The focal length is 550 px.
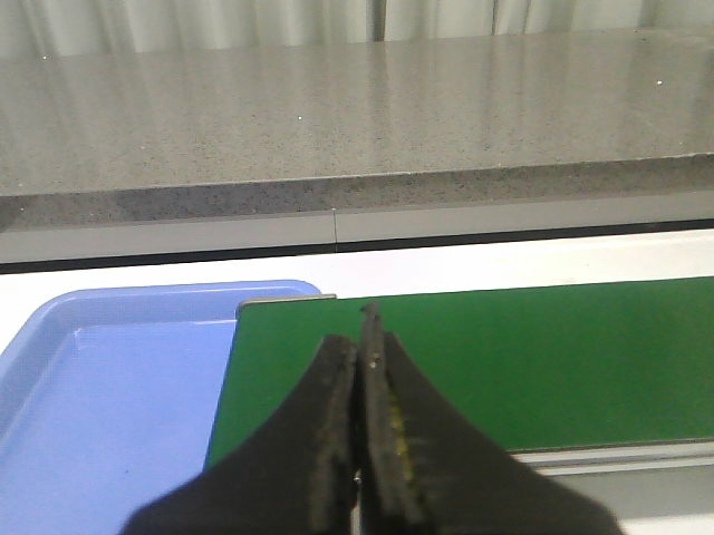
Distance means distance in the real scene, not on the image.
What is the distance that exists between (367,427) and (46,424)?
0.43 m

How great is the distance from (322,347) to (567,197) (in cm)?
53.4

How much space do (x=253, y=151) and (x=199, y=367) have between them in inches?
10.71

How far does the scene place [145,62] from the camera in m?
1.02

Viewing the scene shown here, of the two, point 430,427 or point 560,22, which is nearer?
point 430,427

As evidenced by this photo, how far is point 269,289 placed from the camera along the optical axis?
0.52 meters

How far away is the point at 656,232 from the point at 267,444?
2.131 feet

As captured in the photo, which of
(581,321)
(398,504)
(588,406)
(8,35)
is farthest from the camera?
(8,35)

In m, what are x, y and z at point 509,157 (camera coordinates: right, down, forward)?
(0.160, -0.090, 0.579)

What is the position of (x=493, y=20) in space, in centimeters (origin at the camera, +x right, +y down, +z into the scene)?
(26.1, -42.8, 106.0)

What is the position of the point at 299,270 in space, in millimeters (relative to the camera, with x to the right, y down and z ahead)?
(-64, 30, 595)

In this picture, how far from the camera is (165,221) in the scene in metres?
0.59

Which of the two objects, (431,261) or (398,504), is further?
(431,261)

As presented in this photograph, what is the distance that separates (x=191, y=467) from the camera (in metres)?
0.39

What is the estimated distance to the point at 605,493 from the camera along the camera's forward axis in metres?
0.33

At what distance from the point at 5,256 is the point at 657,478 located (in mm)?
648

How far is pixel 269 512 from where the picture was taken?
0.06 m

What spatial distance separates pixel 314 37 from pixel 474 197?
63.0 cm

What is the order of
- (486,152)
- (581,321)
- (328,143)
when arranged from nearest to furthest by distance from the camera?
(581,321) < (486,152) < (328,143)

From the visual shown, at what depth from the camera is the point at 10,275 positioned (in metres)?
0.61

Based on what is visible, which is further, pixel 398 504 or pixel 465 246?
pixel 465 246

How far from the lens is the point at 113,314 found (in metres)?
0.52

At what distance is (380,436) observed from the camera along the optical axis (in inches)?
3.06
